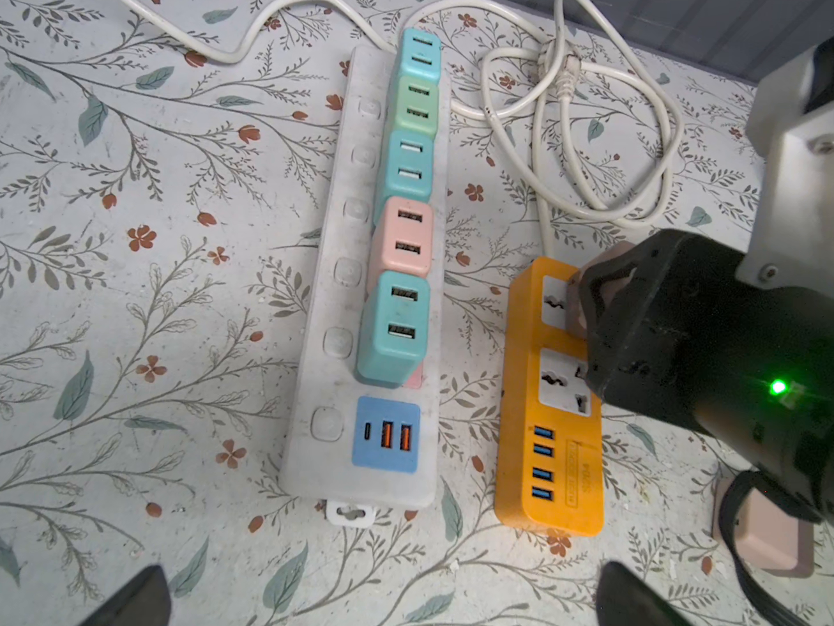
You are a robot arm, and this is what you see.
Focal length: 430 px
the orange power strip at column 549, row 464 or the white power strip at column 319, row 472 nearest fingertips ... the white power strip
